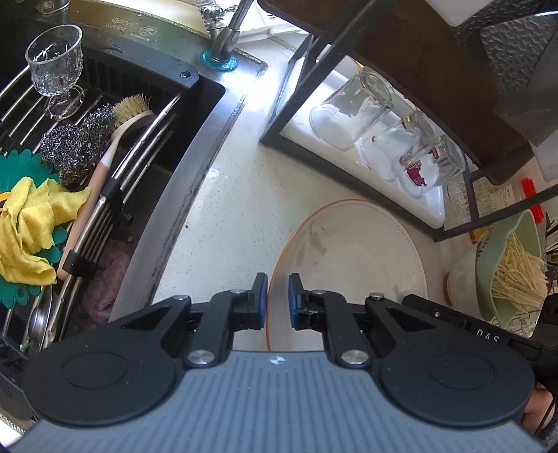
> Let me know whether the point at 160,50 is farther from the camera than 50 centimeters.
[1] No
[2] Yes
1
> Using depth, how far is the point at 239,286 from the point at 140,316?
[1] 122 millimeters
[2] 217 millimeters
1
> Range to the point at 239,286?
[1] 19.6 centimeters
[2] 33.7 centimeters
1
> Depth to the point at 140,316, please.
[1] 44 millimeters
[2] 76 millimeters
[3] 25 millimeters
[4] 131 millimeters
2
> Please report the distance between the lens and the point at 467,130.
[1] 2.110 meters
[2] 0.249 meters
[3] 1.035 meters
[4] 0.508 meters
2
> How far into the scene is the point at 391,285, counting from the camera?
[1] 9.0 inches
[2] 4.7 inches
1
